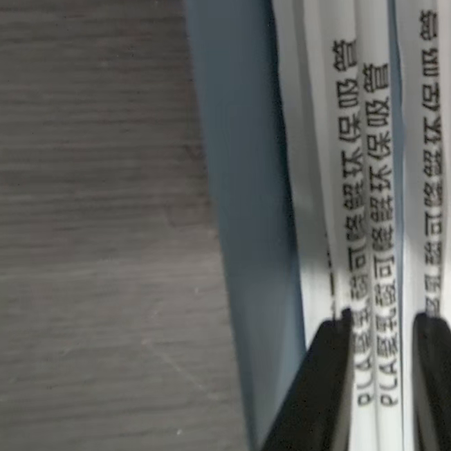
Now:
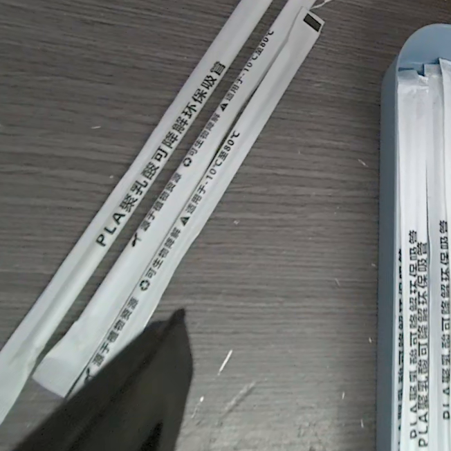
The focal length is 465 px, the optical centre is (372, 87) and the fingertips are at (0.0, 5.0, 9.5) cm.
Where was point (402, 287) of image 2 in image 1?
[323, 164]
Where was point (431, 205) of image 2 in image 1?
out of view
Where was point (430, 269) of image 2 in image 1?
[397, 120]
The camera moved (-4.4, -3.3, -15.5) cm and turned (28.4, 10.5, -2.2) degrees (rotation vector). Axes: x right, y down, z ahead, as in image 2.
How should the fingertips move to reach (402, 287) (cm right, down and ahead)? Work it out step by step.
Same point in image 1: (323, 164)
Lens distortion: small
Corrected for the turn = (323, 164) rotated by (-28.4, -10.5, 2.2) degrees = (198, 455)
Parallax in x = 198 - 402 = -204 px
Pixels from centre = 198 - 372 = -174 px
Depth = (focal length * move right - pixels from centre * move ahead) / parallax = (465 * (-4.4) - (-174) * (-15.5)) / (-204) = (-2046 - 2697) / (-204) = -4743 / (-204) = 23.2 cm
Right of the camera ≈ 1.5 cm
Down from the camera ≈ 9.4 cm
From the fingertips = (right, down, depth) - fingertips = (1.5, 9.4, 23.2) - (0.0, 5.0, 9.5) = (1.5, 4.4, 13.7) cm
Between the fingers? no
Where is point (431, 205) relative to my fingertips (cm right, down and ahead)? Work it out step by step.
Same point in image 1: out of view, so can't triangulate
Estimated depth ≈ 24.6 cm
Right of the camera ≈ 3.1 cm
Down from the camera ≈ 5.8 cm
From the fingertips = (right, down, depth) - fingertips = (3.1, 5.8, 24.6) - (0.0, 5.0, 9.5) = (3.1, 0.8, 15.1) cm
Between the fingers? no
